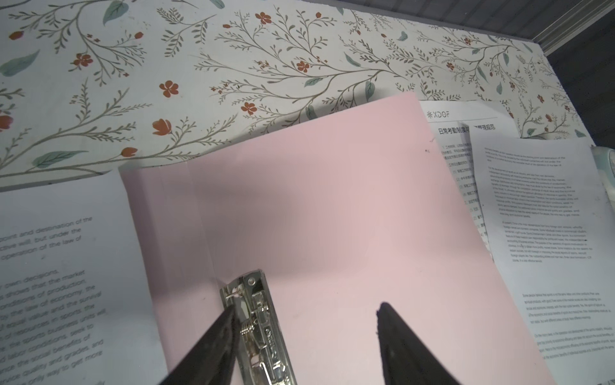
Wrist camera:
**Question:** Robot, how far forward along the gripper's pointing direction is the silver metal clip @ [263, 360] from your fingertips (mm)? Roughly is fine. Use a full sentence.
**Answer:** The along-axis distance from the fingertips to the silver metal clip @ [263, 360] works out to 30 mm.

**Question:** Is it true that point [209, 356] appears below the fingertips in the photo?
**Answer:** Yes.

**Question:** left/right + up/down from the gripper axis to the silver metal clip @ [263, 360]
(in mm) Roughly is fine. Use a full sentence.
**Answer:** The lateral and vertical move bringing the gripper in line with the silver metal clip @ [263, 360] is 32 mm left and 88 mm down.

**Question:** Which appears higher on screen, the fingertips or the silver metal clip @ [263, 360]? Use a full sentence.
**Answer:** In the picture, the fingertips appear higher than the silver metal clip @ [263, 360].

